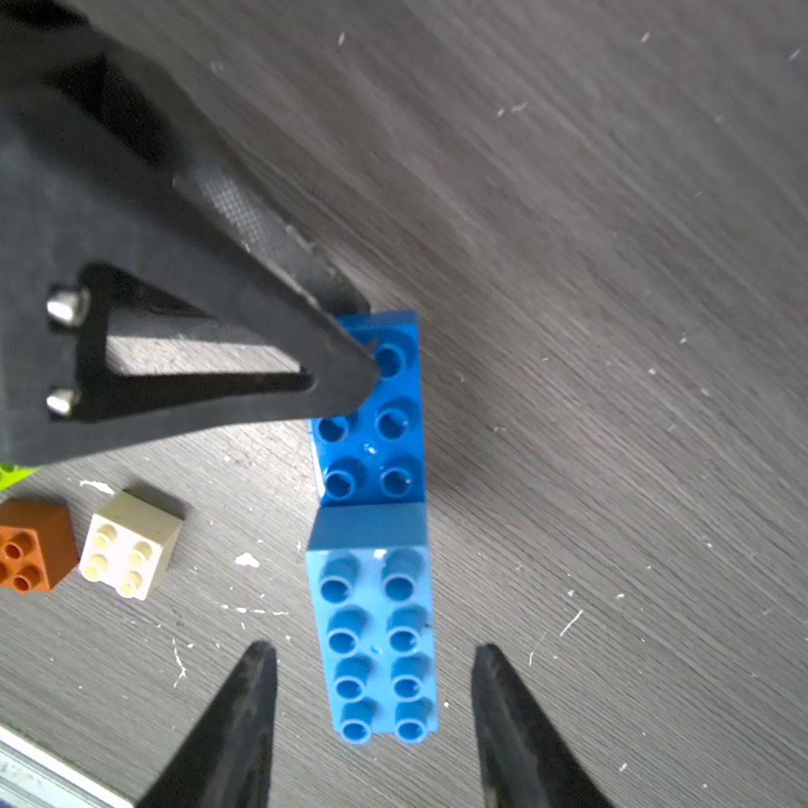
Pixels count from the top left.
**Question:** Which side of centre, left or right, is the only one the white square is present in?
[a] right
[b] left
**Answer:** [b] left

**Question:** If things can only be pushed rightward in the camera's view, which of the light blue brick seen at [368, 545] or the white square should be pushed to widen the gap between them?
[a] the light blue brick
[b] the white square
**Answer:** [a] the light blue brick

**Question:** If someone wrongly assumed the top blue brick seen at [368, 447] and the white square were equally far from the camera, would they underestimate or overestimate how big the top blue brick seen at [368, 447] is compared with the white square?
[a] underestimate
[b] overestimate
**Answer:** [b] overestimate

